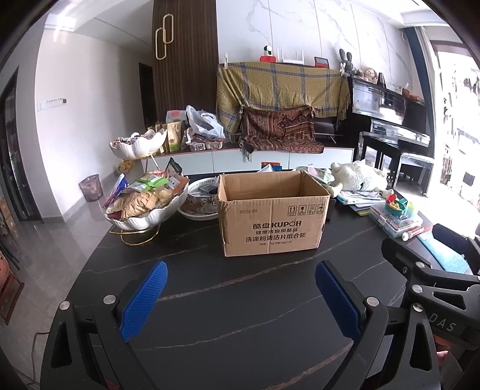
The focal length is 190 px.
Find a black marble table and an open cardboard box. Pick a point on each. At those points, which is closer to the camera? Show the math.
Black marble table: pixel (240, 300), depth ≈ 33.3 cm
Open cardboard box: pixel (271, 223), depth ≈ 38.0 cm
Comparison: 33.3 < 38.0
Answer: black marble table
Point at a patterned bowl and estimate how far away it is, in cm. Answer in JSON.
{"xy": [200, 204], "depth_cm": 56.0}
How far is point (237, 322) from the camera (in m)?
0.292
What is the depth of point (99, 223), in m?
1.391
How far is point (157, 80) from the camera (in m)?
1.407
